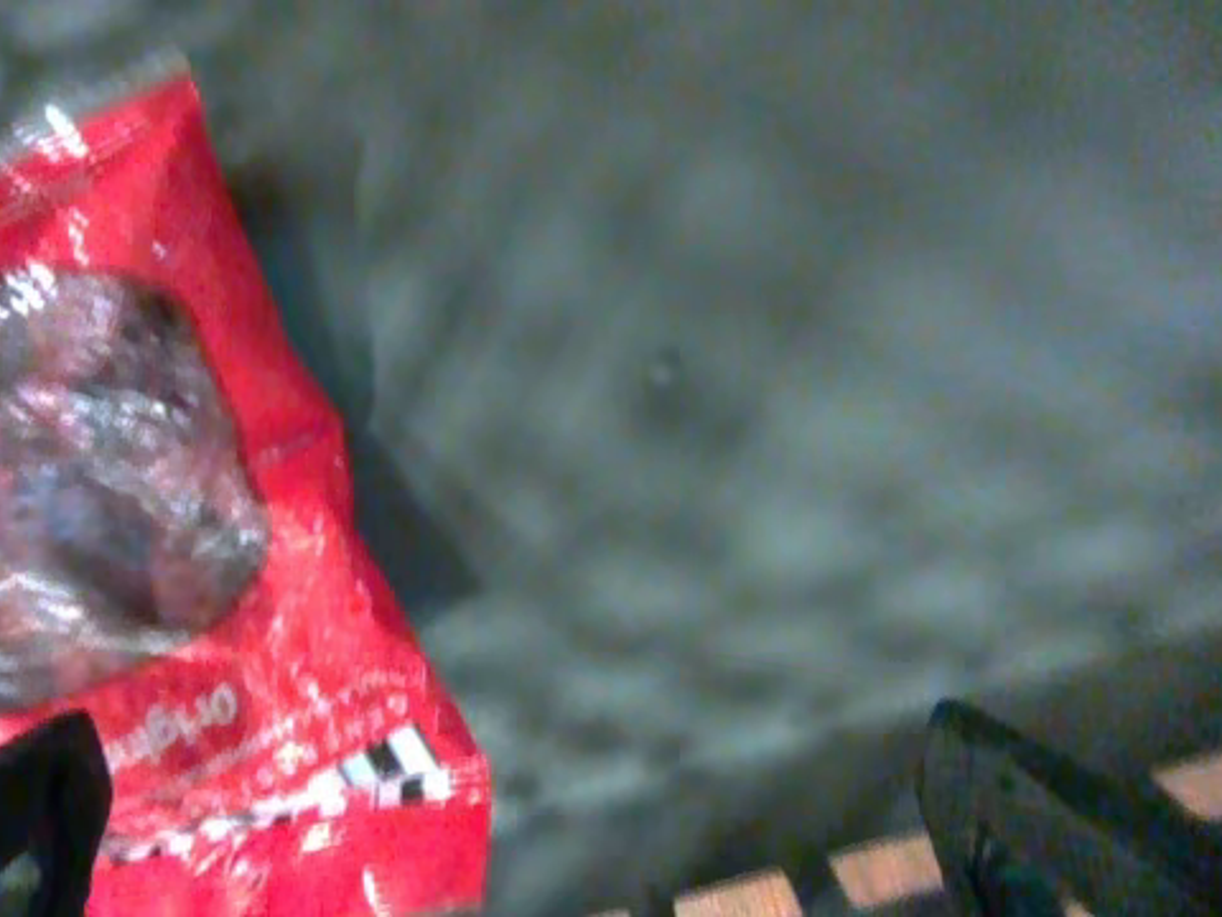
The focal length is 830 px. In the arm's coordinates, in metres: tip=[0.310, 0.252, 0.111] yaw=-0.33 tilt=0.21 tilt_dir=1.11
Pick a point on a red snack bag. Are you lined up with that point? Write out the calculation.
Red snack bag: at (34, 416)
Going straight down, the gripper lands at: (505, 513)
Offset right in the picture ≈ -0.082 m
Offset up in the picture ≈ 0.028 m
Picture right, in the arm's axes = (cos(yaw), sin(yaw)) = (cos(-0.33), sin(-0.33)) = (0.946, -0.324)
Picture up, in the arm's axes = (-sin(yaw), cos(yaw)) = (0.324, 0.946)
Move = offset right * picture right + offset up * picture up = -0.082 * (0.946, -0.324) + 0.028 * (0.324, 0.946) = (-0.069, 0.053) m
Goal = tip + move = (0.310, 0.252) + (-0.069, 0.053) = (0.241, 0.305) m
Length of the move = sqrt((-0.069)^2 + 0.053^2) = 0.087 m
Lined up (within 0.02 m)? 0.087 >= 0.02, so no
